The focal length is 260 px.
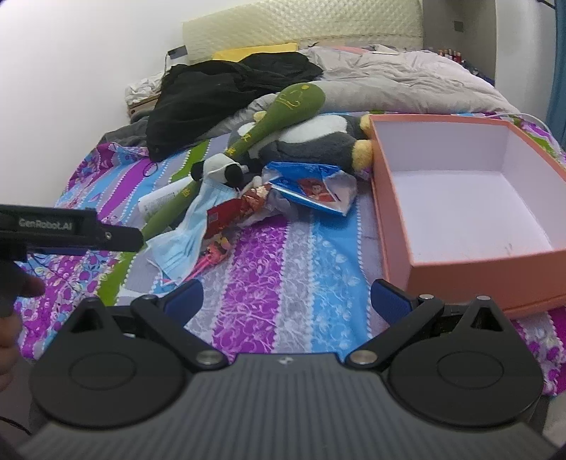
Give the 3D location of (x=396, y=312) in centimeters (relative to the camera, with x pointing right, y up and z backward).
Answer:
(4.5, -3.9, -9.7)

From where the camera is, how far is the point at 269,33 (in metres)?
1.567

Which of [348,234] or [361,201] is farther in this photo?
[361,201]

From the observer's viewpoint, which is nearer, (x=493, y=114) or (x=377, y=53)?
(x=493, y=114)

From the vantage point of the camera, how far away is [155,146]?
0.684 m

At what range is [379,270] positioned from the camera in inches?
12.58

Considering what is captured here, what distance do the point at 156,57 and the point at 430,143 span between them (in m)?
2.151

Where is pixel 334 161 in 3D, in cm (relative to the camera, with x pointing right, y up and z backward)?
(7.6, 9.2, -41.2)

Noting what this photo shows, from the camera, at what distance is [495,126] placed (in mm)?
368

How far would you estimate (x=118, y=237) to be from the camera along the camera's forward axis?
15.3 cm

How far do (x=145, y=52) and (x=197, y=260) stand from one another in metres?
2.066

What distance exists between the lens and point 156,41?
1.579m

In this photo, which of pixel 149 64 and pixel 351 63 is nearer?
pixel 351 63

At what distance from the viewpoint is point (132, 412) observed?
0.034m

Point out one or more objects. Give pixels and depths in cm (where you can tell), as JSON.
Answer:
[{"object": "long green plush", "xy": [279, 116], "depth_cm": 46.5}, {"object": "floral striped sheet", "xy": [269, 269], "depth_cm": 34.6}, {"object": "empty orange box", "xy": [396, 226]}, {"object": "blue face mask", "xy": [184, 244], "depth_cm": 40.6}, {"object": "black garment", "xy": [212, 92], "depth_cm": 64.1}, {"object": "grey-and-white penguin plush", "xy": [318, 141], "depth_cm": 42.2}]

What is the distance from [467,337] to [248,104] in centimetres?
75.3

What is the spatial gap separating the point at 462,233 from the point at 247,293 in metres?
0.324

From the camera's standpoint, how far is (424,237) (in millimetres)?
346
